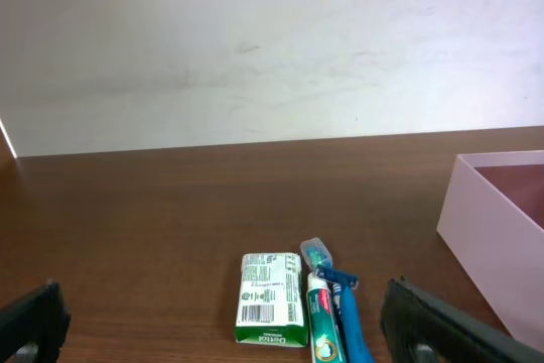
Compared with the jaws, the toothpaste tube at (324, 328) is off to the right.
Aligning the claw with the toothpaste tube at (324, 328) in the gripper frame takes 0.08 m right and 0.14 m down.
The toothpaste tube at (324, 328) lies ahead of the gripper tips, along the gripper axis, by 0.11 m.
